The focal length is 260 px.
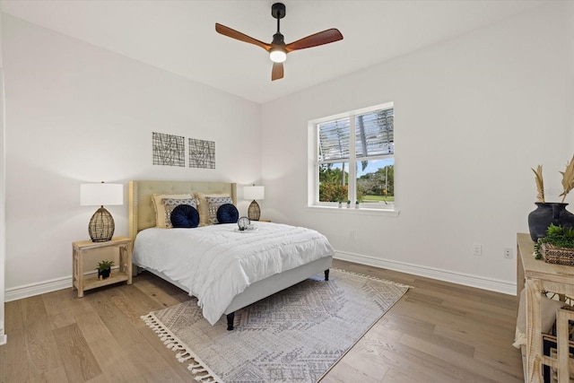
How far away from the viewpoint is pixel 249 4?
2.39 meters

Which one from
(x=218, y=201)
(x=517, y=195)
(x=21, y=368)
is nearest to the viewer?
(x=21, y=368)

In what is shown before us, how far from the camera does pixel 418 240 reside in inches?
127

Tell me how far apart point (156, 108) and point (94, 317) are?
272 centimetres

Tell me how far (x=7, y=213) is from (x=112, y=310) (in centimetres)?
150

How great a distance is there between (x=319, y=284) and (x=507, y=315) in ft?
5.53

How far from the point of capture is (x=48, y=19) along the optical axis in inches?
103

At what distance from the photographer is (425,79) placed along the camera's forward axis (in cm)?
316

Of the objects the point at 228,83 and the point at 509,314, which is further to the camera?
the point at 228,83

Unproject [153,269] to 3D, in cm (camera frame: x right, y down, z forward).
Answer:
(-148, 87, 284)

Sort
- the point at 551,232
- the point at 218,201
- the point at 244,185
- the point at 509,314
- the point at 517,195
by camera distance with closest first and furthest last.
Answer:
the point at 551,232, the point at 509,314, the point at 517,195, the point at 218,201, the point at 244,185

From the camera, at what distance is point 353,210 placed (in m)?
3.83

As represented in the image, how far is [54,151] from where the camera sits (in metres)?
2.81

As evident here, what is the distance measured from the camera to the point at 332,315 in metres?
2.24

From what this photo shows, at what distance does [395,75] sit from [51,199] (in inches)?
172

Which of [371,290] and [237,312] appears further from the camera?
[371,290]

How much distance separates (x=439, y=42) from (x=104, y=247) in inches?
177

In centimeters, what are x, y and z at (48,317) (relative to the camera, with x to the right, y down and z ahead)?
(-205, 108, 220)

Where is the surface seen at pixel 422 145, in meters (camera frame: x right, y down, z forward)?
(1.70, -0.57, 3.20)

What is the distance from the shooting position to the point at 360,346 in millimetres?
1804

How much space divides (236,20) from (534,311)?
3184mm

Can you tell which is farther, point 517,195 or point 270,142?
point 270,142

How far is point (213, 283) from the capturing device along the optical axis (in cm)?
203
